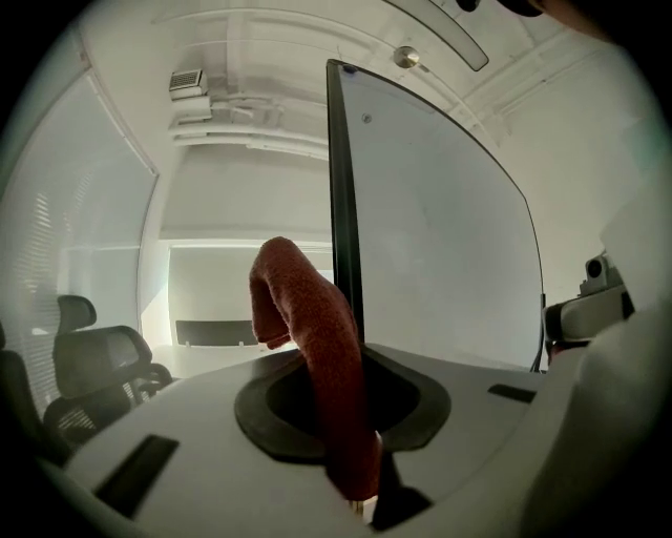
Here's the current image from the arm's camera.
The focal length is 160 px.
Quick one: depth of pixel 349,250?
12.9 centimeters
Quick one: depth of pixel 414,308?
14.6 centimeters
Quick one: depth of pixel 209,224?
129.2 centimeters
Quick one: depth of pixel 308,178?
173.6 centimeters
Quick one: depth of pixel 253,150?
150.3 centimeters
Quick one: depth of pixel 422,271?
15.3 centimeters
